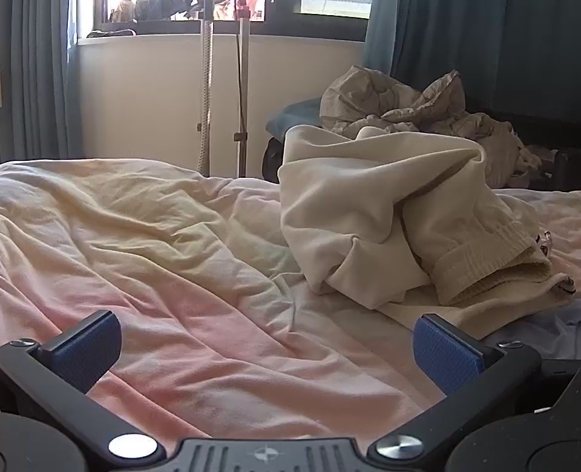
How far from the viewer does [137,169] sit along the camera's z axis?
1.976 feet

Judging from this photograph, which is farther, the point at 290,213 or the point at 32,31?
the point at 32,31

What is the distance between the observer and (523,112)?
1.771 meters

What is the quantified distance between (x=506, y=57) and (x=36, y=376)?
202.0 centimetres

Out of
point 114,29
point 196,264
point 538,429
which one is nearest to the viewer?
point 538,429

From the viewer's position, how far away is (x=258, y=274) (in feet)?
1.527

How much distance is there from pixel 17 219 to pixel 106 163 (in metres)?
0.178

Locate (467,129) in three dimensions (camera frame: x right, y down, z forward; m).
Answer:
(0.556, -0.323, 1.316)

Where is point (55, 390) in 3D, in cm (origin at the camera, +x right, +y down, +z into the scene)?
(-4.4, 3.0, 7.5)

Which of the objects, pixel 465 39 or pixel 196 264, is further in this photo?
pixel 465 39

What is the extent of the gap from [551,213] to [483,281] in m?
0.349

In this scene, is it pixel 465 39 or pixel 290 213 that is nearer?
pixel 290 213

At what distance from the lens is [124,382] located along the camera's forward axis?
1.003 ft

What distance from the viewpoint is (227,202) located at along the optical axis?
0.588 metres

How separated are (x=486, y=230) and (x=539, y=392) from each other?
42.3 centimetres

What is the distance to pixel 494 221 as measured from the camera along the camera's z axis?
47.8cm

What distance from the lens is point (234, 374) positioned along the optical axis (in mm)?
317

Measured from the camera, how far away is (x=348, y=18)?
172.5cm

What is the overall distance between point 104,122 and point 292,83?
0.798 m

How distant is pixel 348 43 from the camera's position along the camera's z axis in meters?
1.709

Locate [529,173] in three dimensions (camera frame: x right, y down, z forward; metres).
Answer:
(0.824, -0.201, 1.399)

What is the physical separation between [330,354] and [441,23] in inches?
65.64

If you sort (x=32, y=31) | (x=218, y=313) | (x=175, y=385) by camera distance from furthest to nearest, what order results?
(x=32, y=31) > (x=218, y=313) > (x=175, y=385)
